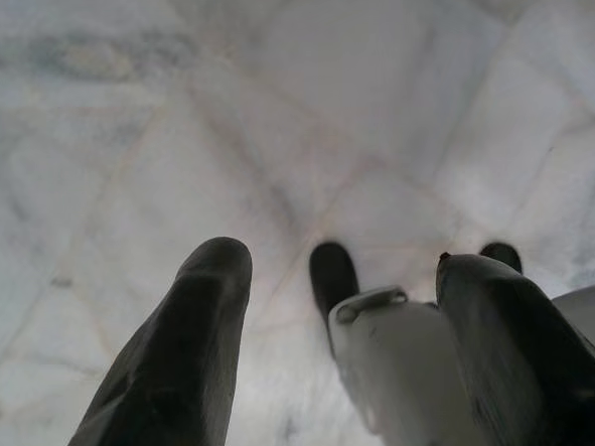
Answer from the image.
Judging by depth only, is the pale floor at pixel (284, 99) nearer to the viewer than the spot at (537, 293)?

No

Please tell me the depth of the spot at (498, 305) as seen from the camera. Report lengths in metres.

0.072

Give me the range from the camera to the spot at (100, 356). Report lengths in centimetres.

65.0

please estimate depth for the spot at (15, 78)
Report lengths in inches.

25.3

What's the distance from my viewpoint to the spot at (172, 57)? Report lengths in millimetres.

636

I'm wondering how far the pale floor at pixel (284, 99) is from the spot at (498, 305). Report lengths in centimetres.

60.4

